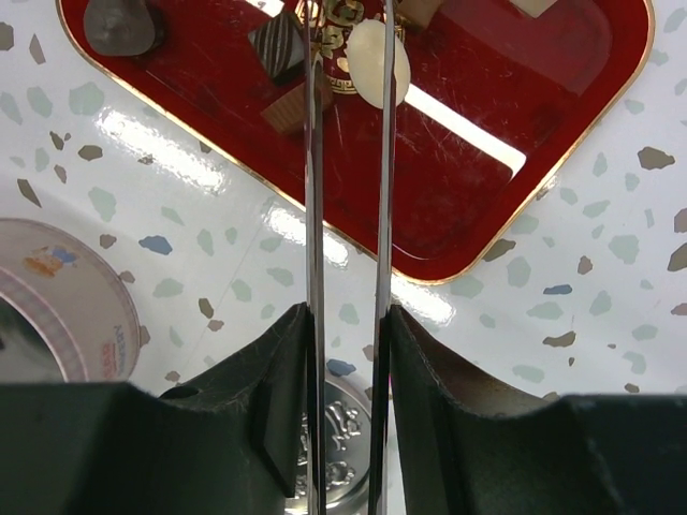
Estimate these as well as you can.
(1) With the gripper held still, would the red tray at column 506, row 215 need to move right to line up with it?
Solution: No
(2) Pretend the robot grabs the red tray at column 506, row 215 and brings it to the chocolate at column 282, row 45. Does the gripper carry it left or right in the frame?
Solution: Left
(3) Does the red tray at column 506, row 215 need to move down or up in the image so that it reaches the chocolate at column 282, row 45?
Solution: Up
